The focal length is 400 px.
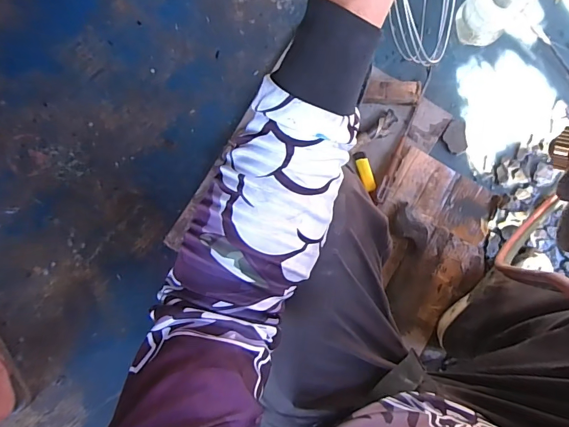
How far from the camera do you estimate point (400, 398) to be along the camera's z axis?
41.8 centimetres

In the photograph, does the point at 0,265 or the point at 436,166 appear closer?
the point at 436,166

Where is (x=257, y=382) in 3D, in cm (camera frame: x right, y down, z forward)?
(-1.9, 11.8, 28.1)

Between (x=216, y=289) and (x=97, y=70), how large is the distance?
2.591ft

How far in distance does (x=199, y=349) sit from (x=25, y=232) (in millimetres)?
791

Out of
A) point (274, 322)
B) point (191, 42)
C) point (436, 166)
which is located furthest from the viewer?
point (191, 42)

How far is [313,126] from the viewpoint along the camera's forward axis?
0.253 m

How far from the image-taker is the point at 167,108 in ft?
2.898

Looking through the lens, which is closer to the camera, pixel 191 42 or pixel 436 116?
pixel 436 116

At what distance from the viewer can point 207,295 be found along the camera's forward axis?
0.290 meters

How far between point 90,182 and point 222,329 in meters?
0.722

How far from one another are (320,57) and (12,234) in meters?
0.900

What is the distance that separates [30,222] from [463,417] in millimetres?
885

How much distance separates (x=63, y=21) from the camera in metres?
0.965

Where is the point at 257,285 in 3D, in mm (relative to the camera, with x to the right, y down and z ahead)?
(-19, 52, 292)

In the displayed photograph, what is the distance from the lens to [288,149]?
260 mm

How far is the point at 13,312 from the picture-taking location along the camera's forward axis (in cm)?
90.0

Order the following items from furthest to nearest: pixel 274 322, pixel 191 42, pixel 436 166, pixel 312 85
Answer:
1. pixel 191 42
2. pixel 436 166
3. pixel 274 322
4. pixel 312 85

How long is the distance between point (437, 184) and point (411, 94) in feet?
0.603

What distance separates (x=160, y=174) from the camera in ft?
2.885

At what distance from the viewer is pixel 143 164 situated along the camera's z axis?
0.884 meters

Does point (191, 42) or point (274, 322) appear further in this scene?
point (191, 42)

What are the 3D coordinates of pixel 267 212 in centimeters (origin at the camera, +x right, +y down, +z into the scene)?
(-1.1, -0.1, 27.3)
